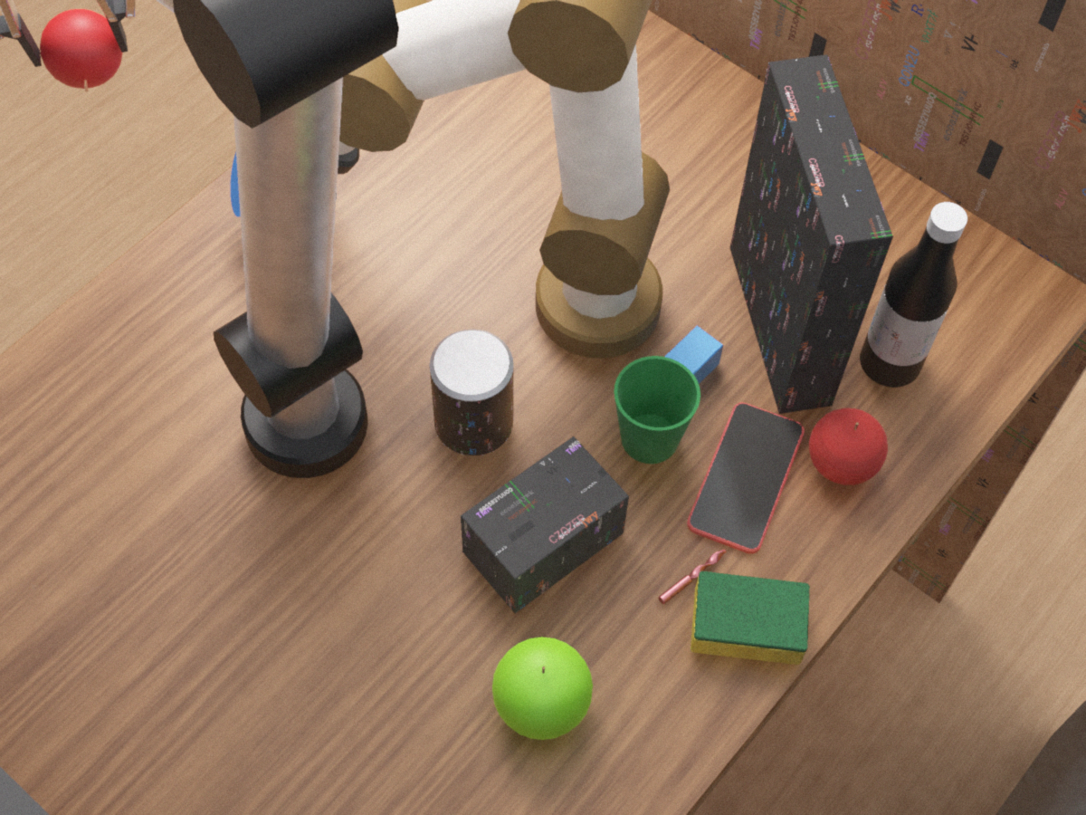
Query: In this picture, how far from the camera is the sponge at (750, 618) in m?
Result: Approx. 1.33 meters.
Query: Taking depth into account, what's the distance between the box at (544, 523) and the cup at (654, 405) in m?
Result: Approx. 0.19 meters.
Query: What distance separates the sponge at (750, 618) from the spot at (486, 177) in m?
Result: Approx. 0.55 meters.
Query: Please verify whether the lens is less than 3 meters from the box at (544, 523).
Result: Yes.
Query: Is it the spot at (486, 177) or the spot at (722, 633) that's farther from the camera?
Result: The spot at (486, 177).
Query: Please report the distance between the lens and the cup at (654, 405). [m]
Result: Approx. 1.46 meters.
